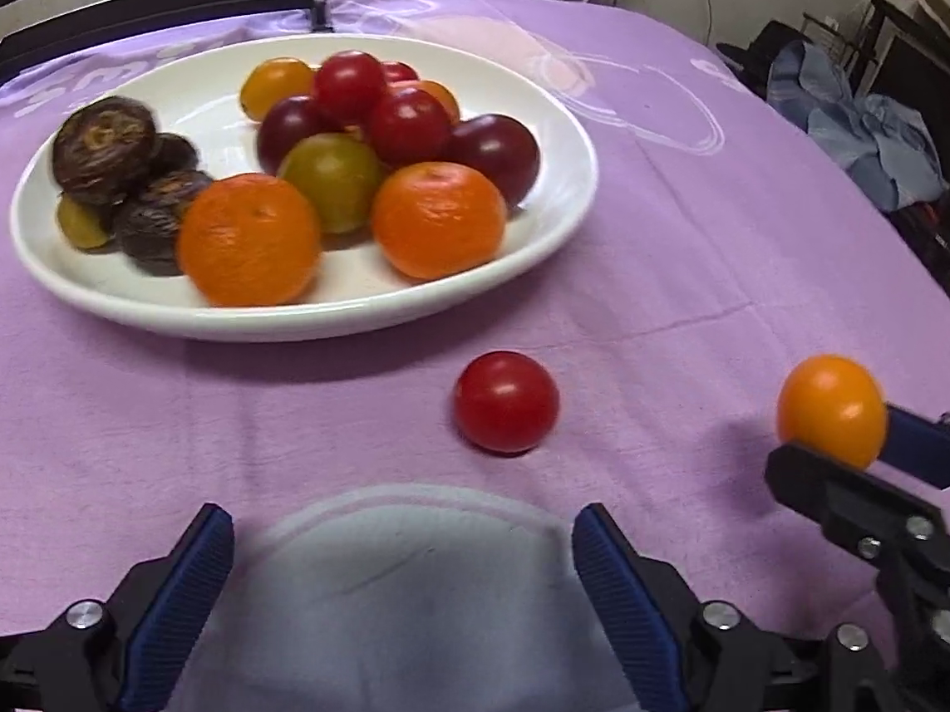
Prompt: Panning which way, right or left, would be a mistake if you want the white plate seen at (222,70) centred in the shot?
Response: right

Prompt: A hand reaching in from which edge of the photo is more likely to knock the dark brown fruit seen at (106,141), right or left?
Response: left

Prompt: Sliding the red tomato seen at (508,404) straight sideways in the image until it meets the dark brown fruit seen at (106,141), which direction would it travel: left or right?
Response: left

